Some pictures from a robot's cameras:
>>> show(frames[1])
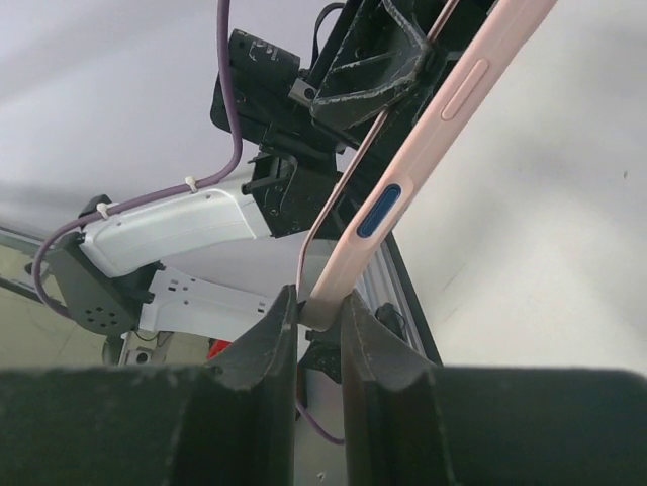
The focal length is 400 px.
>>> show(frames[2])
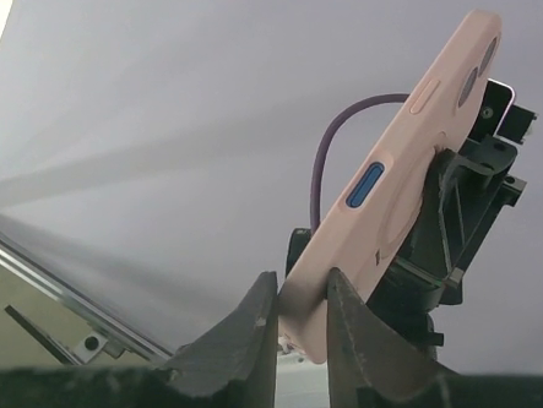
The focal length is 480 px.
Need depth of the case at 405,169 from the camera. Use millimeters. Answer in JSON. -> {"value_mm": 155}
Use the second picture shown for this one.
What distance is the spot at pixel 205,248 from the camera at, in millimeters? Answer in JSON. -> {"value_mm": 770}
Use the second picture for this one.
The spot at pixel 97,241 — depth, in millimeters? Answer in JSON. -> {"value_mm": 817}
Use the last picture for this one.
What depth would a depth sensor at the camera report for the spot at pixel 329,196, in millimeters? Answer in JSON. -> {"value_mm": 683}
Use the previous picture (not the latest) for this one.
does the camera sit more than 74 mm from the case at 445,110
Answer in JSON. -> {"value": true}
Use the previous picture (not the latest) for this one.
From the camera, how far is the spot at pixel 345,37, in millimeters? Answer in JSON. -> {"value_mm": 221}
